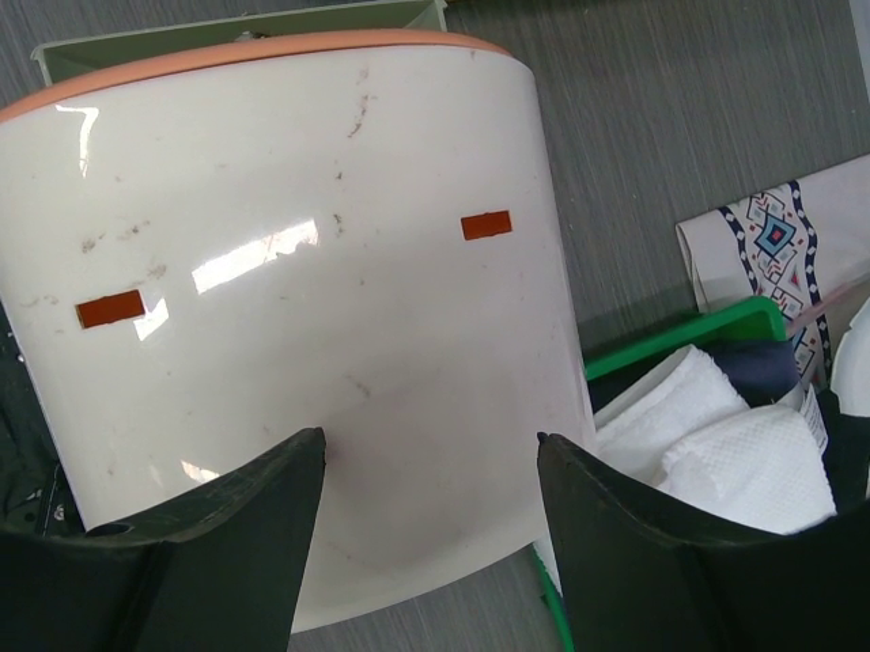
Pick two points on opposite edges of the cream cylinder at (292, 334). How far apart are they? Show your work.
True size ~ 17.0 cm
Edge pixels: (242, 40), (341, 620)
Size in the image = sqrt((341 - 242)**2 + (620 - 40)**2) = 588 px
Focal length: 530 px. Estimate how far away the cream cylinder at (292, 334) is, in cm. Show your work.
Depth = focal length * true size / size in the image = 530 * 17.0 / 588 = 15.3 cm
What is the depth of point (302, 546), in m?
0.12
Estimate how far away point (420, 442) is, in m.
0.16
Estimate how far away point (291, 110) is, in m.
0.15
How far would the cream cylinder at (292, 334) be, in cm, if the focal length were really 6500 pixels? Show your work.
Depth = focal length * true size / size in the image = 6500 * 17.0 / 588 = 187.9 cm
